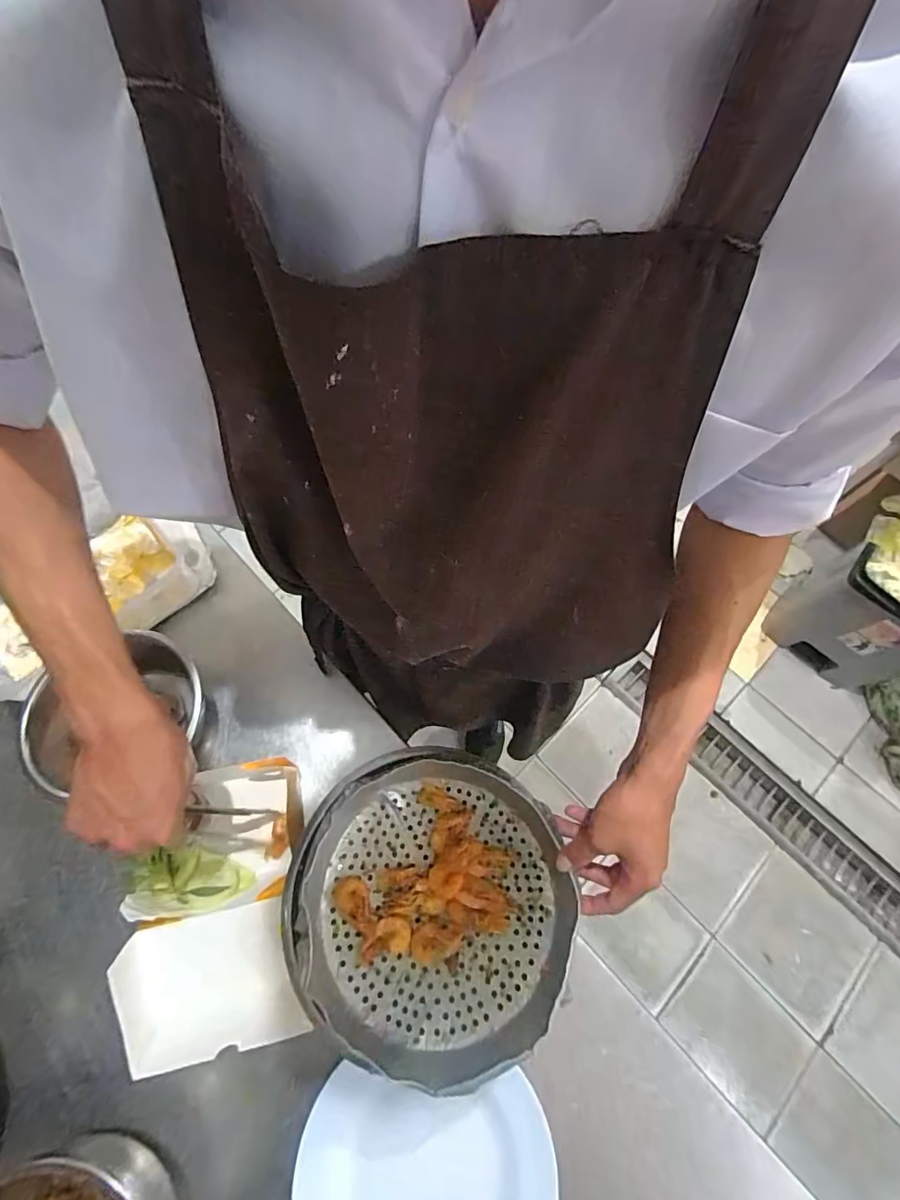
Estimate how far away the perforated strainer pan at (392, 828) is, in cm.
45.4
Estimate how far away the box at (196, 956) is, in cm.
47.7
